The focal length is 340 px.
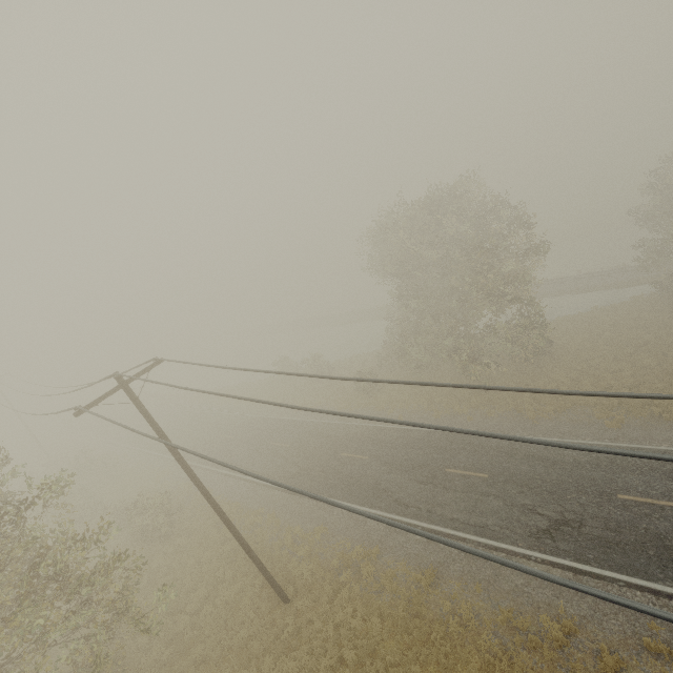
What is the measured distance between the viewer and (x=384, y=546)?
15891 mm

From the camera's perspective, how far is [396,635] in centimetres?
1247

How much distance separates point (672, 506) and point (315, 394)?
85.6 feet

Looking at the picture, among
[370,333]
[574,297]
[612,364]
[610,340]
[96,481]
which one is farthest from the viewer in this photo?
[370,333]

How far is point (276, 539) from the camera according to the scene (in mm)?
18438

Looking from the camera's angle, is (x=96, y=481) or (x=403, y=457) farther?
(x=96, y=481)

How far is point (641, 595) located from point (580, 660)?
3103 millimetres

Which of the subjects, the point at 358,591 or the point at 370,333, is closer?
the point at 358,591

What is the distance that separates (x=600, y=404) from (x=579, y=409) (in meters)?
1.15

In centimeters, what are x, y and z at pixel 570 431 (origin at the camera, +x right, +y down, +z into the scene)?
(1308, 532, 1881)

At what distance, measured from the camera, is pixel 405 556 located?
15055 millimetres

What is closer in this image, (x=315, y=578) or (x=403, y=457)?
(x=315, y=578)

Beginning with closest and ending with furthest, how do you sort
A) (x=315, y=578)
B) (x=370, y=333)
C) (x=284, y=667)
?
1. (x=284, y=667)
2. (x=315, y=578)
3. (x=370, y=333)

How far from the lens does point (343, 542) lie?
55.0ft
